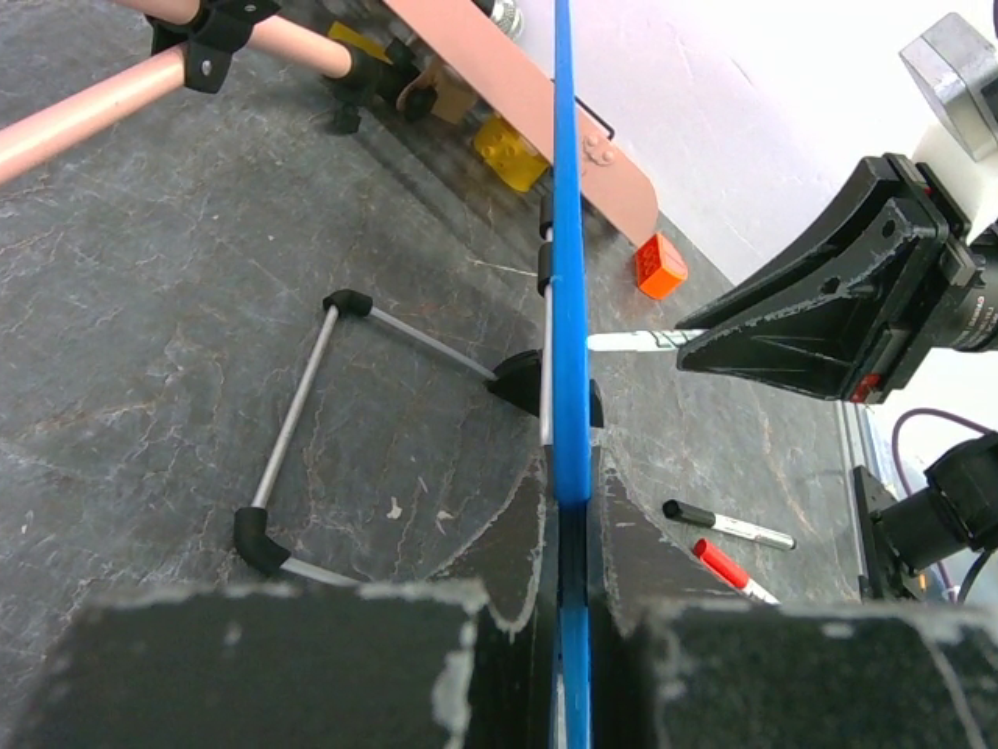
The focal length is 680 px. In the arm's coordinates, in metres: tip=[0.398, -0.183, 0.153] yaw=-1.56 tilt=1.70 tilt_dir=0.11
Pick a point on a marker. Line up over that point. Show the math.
Marker: pixel (679, 511)
Going straight down, the gripper lands at: (316, 695)
Error right in the image: about 0.192 m
Error up in the image: about 0.171 m
Image right, in the arm's axes = (cos(yaw), sin(yaw)) = (cos(-1.56), sin(-1.56)) = (0.011, -1.000)
Image up, in the arm's axes = (-sin(yaw), cos(yaw)) = (1.000, 0.011)
Move = error right * image right + error up * image up = 0.192 * (0.011, -1.000) + 0.171 * (1.000, 0.011) = (0.173, -0.190) m
Target = tip + move = (0.398, -0.183) + (0.173, -0.190) = (0.571, -0.373) m
Length of the move = sqrt(0.173^2 + (-0.190)^2) = 0.257 m
Lined up to begin with (within 0.02 m)? 0.257 >= 0.02, so no
